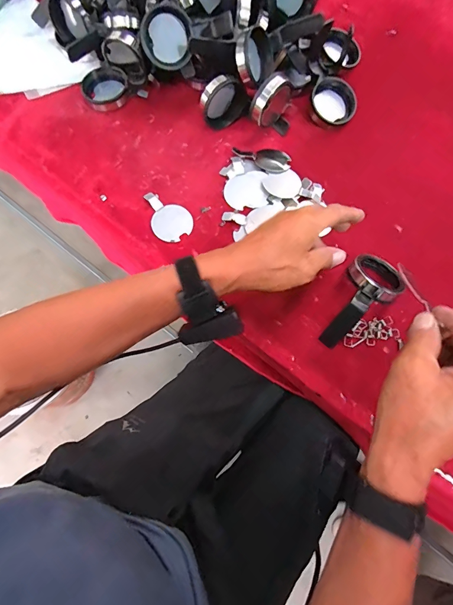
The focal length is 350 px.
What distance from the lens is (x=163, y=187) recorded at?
0.488 meters

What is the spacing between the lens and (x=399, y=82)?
575 millimetres

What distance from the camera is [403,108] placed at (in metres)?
0.558

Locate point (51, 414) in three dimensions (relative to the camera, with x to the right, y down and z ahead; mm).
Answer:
(-524, 335, 1044)

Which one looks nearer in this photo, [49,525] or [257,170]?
[49,525]

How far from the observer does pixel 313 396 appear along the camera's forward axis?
412 millimetres

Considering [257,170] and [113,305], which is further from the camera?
[257,170]

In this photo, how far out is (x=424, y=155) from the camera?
524 millimetres

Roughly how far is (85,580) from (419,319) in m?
0.345

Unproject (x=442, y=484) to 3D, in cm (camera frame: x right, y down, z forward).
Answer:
(23.5, 19.8, 38.0)

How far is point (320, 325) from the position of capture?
0.425m

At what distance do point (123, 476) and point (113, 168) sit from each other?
0.406 m

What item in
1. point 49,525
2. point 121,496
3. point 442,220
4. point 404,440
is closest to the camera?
point 404,440

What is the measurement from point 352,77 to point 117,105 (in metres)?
0.375

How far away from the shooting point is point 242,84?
495 mm

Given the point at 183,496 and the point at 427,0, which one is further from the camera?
the point at 427,0

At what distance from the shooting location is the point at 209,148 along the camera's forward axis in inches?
20.09

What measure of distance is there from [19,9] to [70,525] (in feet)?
2.484

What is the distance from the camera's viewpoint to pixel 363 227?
1.567 ft

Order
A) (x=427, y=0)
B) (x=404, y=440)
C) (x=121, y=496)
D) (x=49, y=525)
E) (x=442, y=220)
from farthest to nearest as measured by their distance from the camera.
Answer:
1. (x=427, y=0)
2. (x=442, y=220)
3. (x=121, y=496)
4. (x=49, y=525)
5. (x=404, y=440)

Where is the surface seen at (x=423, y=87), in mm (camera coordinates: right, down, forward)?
(323, -352, 574)

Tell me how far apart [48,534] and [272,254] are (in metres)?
0.307

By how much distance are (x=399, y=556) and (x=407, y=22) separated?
79.9cm
